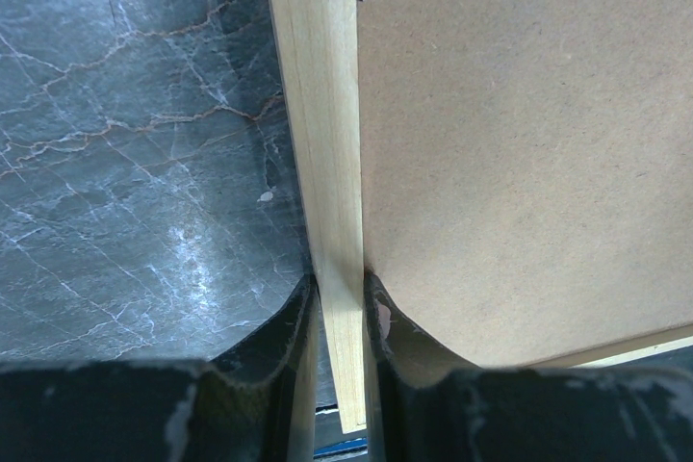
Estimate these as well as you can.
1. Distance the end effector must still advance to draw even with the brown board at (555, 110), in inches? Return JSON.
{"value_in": 1}
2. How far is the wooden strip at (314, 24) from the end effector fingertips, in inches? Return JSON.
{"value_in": 3}
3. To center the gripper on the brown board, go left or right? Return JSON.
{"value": "right"}
